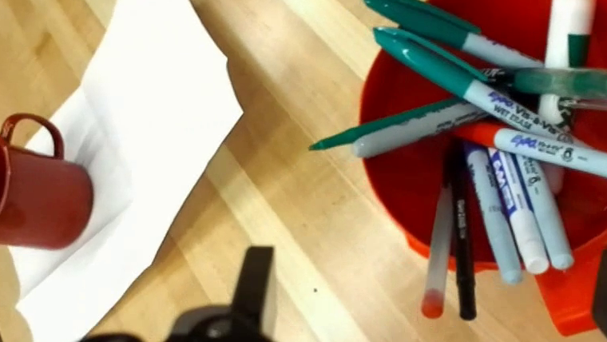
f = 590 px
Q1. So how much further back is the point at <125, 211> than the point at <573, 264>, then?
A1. Approx. 25 cm

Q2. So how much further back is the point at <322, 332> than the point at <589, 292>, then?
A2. Approx. 14 cm

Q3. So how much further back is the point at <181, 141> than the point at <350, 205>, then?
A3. Approx. 6 cm

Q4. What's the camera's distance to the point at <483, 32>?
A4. Approx. 30 cm

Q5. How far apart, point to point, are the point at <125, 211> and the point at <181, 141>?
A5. Approx. 8 cm

